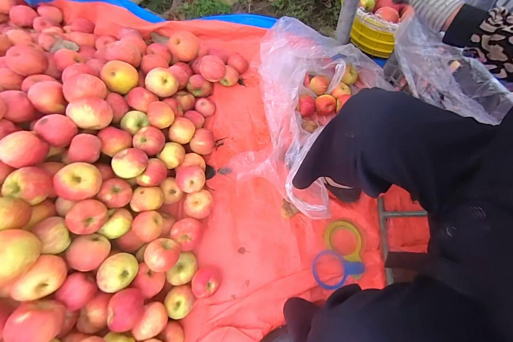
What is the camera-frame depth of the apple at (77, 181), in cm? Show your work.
Opposite edges: (53, 181), (102, 181)
Physical span across the line of sight: about 10.2 cm
Apparent span = 102 - 53 = 49 px
Focal length: about 250 px
Depth = focal length * physical span / apparent span = 250 * 10.2 / 49 = 52.0 cm
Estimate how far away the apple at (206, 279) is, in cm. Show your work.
Opposite edges: (206, 265), (206, 297)
Physical span across the line of sight: about 7.8 cm
Apparent span = 297 - 265 = 32 px
Depth = focal length * physical span / apparent span = 250 * 7.8 / 32 = 60.9 cm
